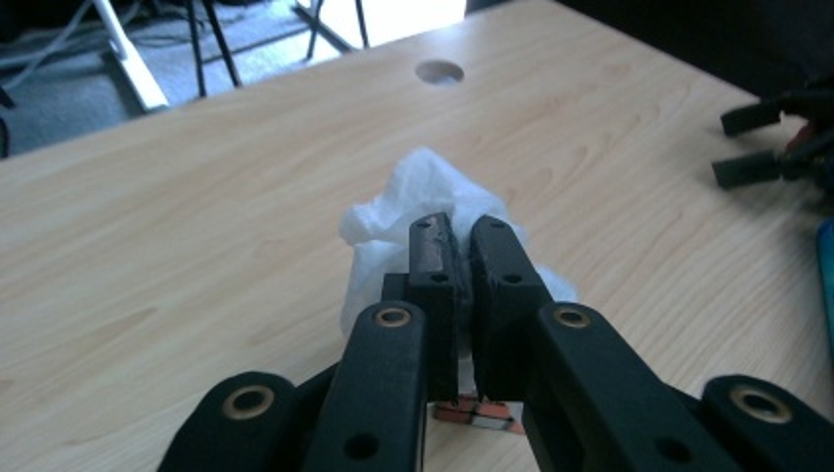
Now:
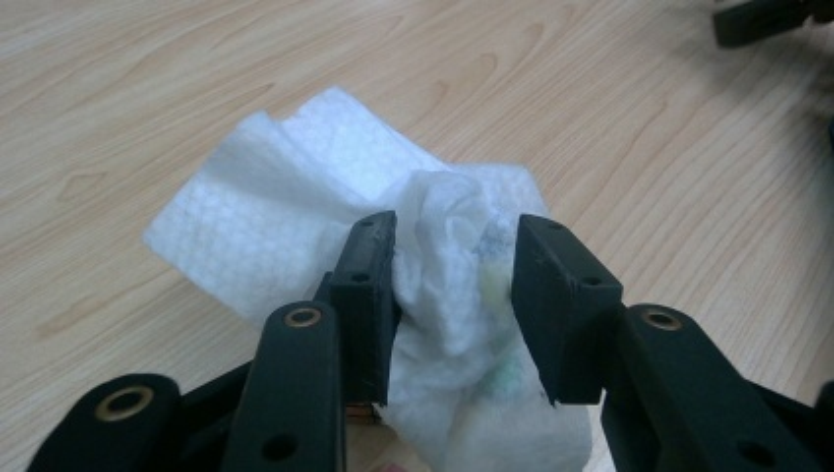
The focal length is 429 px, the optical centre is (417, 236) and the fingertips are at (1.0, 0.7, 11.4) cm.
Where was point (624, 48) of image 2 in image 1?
[650, 168]
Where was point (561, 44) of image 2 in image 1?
[601, 164]
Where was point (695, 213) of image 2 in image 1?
[702, 298]
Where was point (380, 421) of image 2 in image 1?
[474, 419]
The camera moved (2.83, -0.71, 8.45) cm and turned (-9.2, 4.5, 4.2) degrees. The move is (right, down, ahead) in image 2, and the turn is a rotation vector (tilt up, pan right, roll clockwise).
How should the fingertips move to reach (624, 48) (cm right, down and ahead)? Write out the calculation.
Match in image 1: (650, 168)
Lens distortion: small
Without the rotation = (650, 168) rotated by (9.2, -4.5, -4.2) degrees = (609, 83)
Disparity in y = 83 − 48 = 35 px
Pixels from centre = 83 − 236 = -153 px
Depth = (focal length × move down − pixels from centre × move ahead) / disparity = (429 × (-0.71) − (-153) × 8.45) / 35 = (-304.59 − (-1292.85)) / 35 = 988.26 / 35 = 28.2 cm
Right of the camera ≈ 13.7 cm
Down from the camera ≈ -12.5 cm
From the fingertips = (right, down, depth) − fingertips = (13.7, -12.5, 28.2) − (1.0, 0.7, 11.4) = (12.7, -13.2, 16.8) cm
Would closing now pinch that exact spot? no
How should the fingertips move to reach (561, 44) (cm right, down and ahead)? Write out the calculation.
Match in image 1: (601, 164)
Lens distortion: small
Without the rotation = (601, 164) rotated by (9.2, -4.5, -4.2) degrees = (561, 81)
Disparity in y = 81 − 44 = 37 px
Pixels from centre = 81 − 236 = -155 px
Depth = (focal length × move down − pixels from centre × move ahead) / disparity = (429 × (-0.71) − (-155) × 8.45) / 37 = (-304.59 − (-1309.75)) / 37 = 1005.16 / 37 = 27.2 cm
Right of the camera ≈ 9.3 cm
Down from the camera ≈ -12.3 cm
From the fingertips = (right, down, depth) − fingertips = (9.3, -12.3, 27.2) − (1.0, 0.7, 11.4) = (8.3, -13.0, 15.8) cm
Would closing now pinch that exact spot? no
